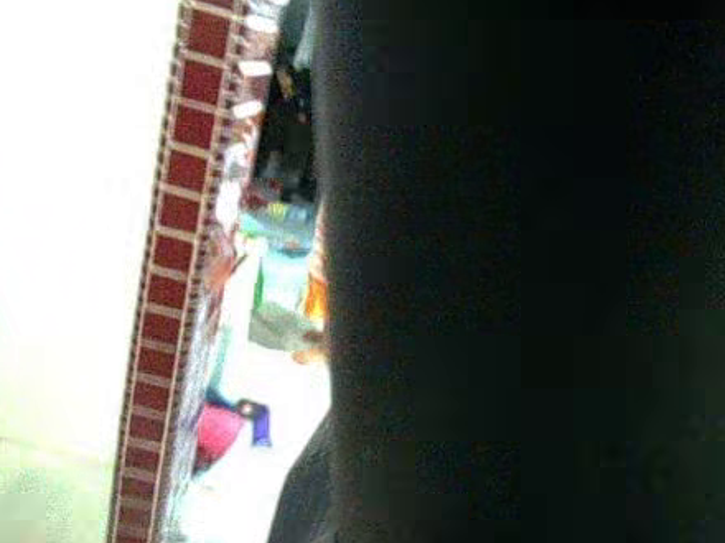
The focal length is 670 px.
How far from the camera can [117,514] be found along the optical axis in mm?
968

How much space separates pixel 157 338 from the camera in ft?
2.836

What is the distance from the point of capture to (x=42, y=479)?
0.975 metres

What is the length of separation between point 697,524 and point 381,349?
35mm

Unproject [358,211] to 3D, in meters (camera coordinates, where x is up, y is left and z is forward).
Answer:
(0.005, 0.000, 0.061)

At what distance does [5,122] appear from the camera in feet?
2.647

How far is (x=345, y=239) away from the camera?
0.206 feet

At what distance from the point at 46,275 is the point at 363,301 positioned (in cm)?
89.4

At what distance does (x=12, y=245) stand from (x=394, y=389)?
90.5 centimetres

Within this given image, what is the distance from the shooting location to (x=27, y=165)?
0.821m

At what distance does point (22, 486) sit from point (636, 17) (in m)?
1.109

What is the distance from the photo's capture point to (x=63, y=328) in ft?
2.916

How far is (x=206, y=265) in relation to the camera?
82.6 centimetres

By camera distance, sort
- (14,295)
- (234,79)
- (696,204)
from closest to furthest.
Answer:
(696,204)
(234,79)
(14,295)

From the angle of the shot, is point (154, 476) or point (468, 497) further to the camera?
point (154, 476)

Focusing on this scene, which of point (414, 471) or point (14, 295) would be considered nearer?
point (414, 471)

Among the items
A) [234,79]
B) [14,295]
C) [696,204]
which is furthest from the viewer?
[14,295]

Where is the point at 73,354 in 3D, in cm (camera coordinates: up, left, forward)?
(-10.9, 37.4, 90.0)

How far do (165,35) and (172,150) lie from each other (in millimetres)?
121

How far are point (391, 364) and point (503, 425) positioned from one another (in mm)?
12

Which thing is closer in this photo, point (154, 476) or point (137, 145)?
point (137, 145)

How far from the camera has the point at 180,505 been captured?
101.2cm

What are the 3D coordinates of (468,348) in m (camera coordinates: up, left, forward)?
(-0.007, -0.009, 0.058)
